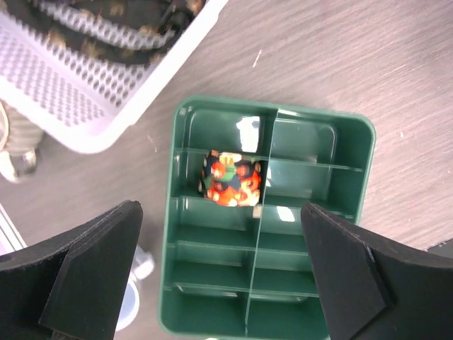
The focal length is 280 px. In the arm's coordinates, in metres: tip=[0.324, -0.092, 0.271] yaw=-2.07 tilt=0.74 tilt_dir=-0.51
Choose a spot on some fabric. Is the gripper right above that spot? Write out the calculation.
Fabric: at (230, 182)
Spot straight below the gripper: (220, 166)
Gap right in the image ≈ 0.012 m
Gap up in the image ≈ -0.020 m
Image right, in the arm's axes = (cos(yaw), sin(yaw)) = (cos(-2.07), sin(-2.07)) = (-0.479, -0.878)
Image up, in the arm's axes = (-sin(yaw), cos(yaw)) = (0.878, -0.479)
Move = gap right × image right + gap up × image up = 0.012 × (-0.479, -0.878) + (-0.020) × (0.878, -0.479) = (-0.023, -0.001) m
Target = tip + move = (0.324, -0.092) + (-0.023, -0.001) = (0.301, -0.093) m
Distance to move = √((-0.023)² + (-0.001)²) = 0.023 m
Lined up (within 0.02 m)? 0.023 ≥ 0.02, so no
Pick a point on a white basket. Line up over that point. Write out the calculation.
White basket: at (83, 100)
Spot straight below the gripper: (220, 166)
Gap right in the image ≈ -0.176 m
Gap up in the image ≈ 0.080 m
Image right, in the arm's axes = (cos(yaw), sin(yaw)) = (cos(-2.07), sin(-2.07)) = (-0.479, -0.878)
Image up, in the arm's axes = (-sin(yaw), cos(yaw)) = (0.878, -0.479)
Move = gap right × image right + gap up × image up = -0.176 × (-0.479, -0.878) + 0.080 × (0.878, -0.479) = (0.155, 0.116) m
Target = tip + move = (0.324, -0.092) + (0.155, 0.116) = (0.479, 0.024) m
Distance to move = √(0.155² + 0.116²) = 0.194 m
Already lined up (within 0.02 m)? 0.194 ≥ 0.02, so no
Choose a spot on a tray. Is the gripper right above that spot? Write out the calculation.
Tray: at (238, 281)
Spot straight below the gripper: (220, 166)
Gap right in the image ≈ 0.024 m
Gap up in the image ≈ -0.163 m
Image right, in the arm's axes = (cos(yaw), sin(yaw)) = (cos(-2.07), sin(-2.07)) = (-0.479, -0.878)
Image up, in the arm's axes = (-sin(yaw), cos(yaw)) = (0.878, -0.479)
Move = gap right × image right + gap up × image up = 0.024 × (-0.479, -0.878) + (-0.163) × (0.878, -0.479) = (-0.155, 0.057) m
Target = tip + move = (0.324, -0.092) + (-0.155, 0.057) = (0.169, -0.035) m
Distance to move = √((-0.155)² + 0.057²) = 0.165 m
Lined up (within 0.02 m)? 0.165 ≥ 0.02, so no
